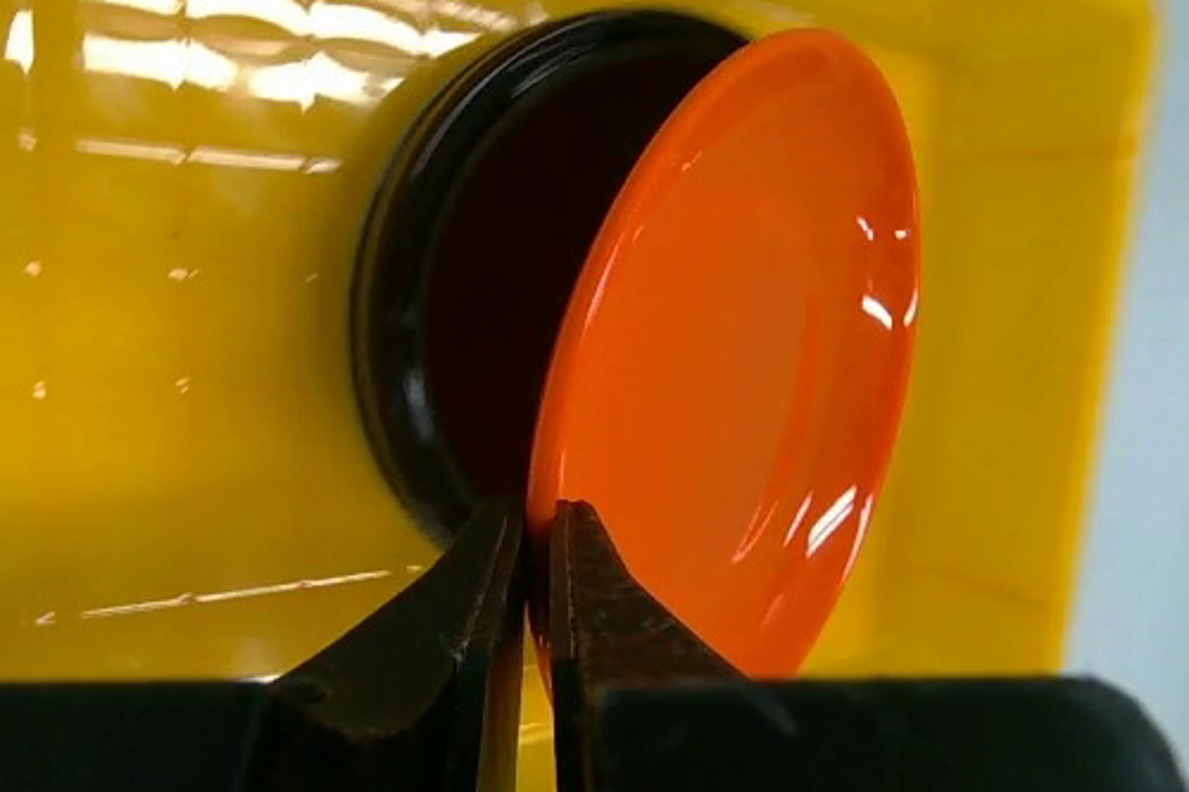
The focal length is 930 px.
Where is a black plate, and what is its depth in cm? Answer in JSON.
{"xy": [462, 260], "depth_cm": 19.4}
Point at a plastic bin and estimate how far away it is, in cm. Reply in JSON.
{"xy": [93, 308], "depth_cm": 18.7}
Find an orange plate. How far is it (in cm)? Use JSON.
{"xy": [735, 355], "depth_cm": 20.1}
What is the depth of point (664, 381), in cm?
17.9
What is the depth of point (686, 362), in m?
0.185
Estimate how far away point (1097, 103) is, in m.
0.279
